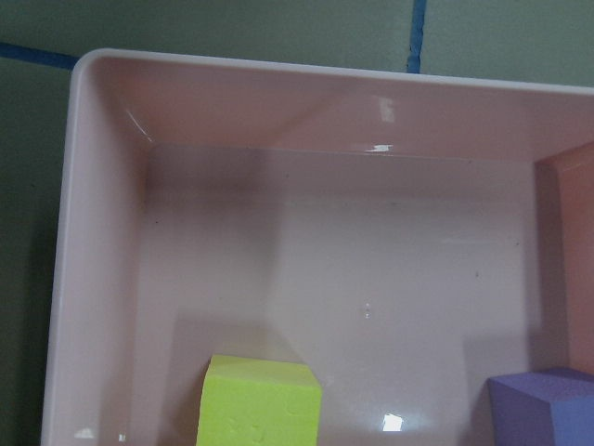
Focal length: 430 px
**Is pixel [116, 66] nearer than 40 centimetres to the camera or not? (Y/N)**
Y

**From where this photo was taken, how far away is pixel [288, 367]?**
Approx. 27 centimetres

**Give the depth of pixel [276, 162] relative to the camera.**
Approx. 30 centimetres

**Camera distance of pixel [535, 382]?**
Approx. 28 centimetres

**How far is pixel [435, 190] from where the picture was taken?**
Approx. 32 centimetres

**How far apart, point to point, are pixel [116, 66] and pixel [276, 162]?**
Approx. 13 centimetres

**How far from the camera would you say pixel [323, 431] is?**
Approx. 28 centimetres

